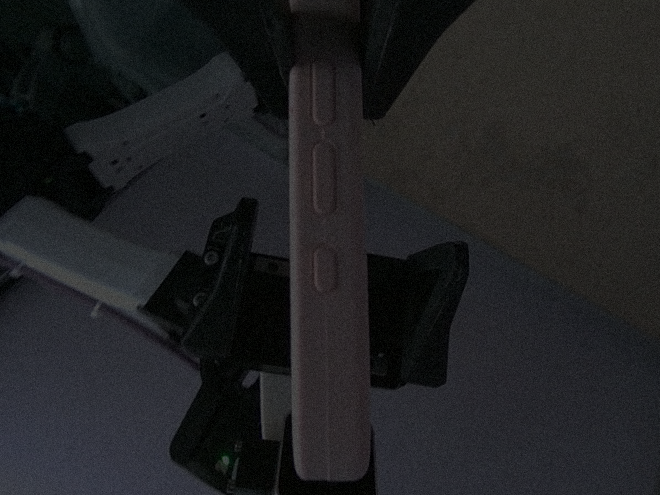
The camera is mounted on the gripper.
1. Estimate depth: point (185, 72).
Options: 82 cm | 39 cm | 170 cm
82 cm
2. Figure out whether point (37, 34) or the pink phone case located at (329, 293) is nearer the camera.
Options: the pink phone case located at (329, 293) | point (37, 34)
the pink phone case located at (329, 293)
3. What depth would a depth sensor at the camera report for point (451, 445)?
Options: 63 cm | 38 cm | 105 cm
63 cm
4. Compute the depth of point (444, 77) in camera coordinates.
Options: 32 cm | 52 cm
52 cm
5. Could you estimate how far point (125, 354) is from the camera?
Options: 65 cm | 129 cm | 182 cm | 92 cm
65 cm
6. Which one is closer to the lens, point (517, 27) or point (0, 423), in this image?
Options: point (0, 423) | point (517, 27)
point (517, 27)
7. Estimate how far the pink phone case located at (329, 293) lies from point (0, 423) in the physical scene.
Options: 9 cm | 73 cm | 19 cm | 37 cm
73 cm
